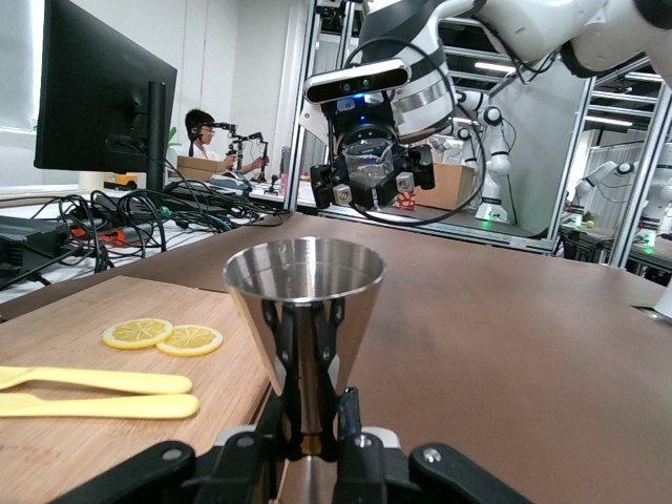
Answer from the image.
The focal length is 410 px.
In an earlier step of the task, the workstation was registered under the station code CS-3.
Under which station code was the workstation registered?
The workstation was registered under the station code CS-3.
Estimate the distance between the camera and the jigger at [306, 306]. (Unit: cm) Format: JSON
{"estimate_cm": 10.5}
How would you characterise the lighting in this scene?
The scene is brightly lit, with illuminated light fixtures visible overhead.
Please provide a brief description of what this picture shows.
The picture shows a robotic workspace in which a gripper is positioned at a metal jigger beside a wooden board with lemon slices and yellow utensils, while a robot arm holds a clear vessel and a person sits in the background.
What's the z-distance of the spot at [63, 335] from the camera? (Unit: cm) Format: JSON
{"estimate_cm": 34.8}
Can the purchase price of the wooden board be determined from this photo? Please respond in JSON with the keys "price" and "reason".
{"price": null, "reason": "The purchase price of the wooden board cannot be determined from the photo."}
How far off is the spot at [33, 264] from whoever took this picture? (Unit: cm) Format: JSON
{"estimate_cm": 52.0}
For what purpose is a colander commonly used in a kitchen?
A colander is commonly used to drain water from foods such as pasta or washed vegetables.
